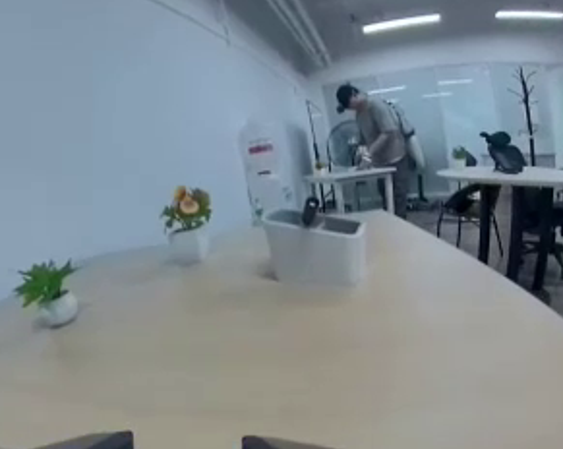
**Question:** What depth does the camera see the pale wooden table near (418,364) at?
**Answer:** 20.8 centimetres

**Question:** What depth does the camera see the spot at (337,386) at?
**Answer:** 19.4 centimetres

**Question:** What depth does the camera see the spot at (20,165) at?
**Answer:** 74.6 centimetres

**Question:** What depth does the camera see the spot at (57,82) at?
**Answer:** 92.9 centimetres

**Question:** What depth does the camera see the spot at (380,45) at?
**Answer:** 506.7 centimetres

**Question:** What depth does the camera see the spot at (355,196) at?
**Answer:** 413.2 centimetres

